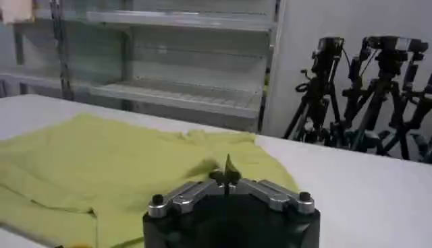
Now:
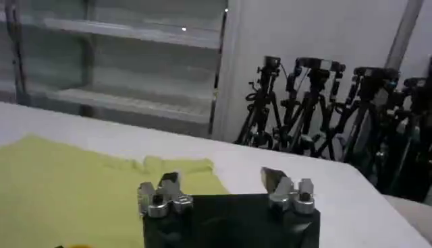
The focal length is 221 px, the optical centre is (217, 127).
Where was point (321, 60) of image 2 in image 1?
[397, 39]
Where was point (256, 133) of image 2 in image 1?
[310, 128]
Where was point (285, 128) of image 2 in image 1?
[345, 123]
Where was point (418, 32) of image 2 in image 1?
out of view
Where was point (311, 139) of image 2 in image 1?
[377, 136]
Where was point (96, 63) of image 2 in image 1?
[136, 57]
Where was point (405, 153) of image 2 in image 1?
out of view
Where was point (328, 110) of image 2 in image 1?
[401, 101]
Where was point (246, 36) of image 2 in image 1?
[295, 19]
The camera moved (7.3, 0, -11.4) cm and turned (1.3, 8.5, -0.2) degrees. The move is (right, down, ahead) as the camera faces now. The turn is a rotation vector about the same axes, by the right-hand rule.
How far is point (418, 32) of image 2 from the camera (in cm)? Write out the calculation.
In image 1: out of view, so can't triangulate
Depth ≈ 137.1 cm
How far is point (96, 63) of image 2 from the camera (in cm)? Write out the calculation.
In image 1: (136, 57)
Lens distortion: small
Without the rotation = (136, 57) rotated by (-1.3, -8.5, 0.2) degrees = (97, 57)
Disparity in y = 57 - 63 = -6 px, too small to triangulate
Depth ≈ 146.9 cm
